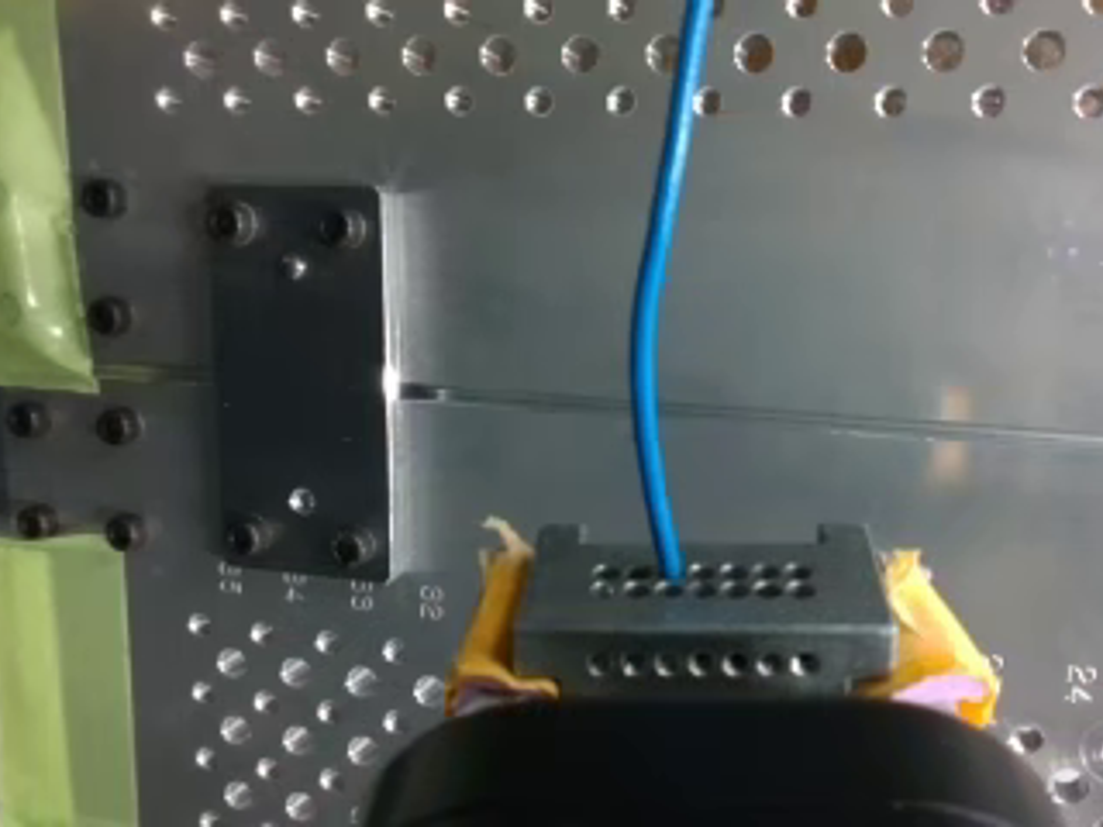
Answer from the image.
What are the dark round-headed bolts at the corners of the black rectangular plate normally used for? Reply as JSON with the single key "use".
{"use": "fastening parts together"}
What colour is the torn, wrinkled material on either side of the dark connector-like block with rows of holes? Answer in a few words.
Orange-yellow
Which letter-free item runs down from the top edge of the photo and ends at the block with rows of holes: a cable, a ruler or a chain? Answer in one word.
Cable
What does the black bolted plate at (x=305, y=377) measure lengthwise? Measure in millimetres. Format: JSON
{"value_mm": 98}
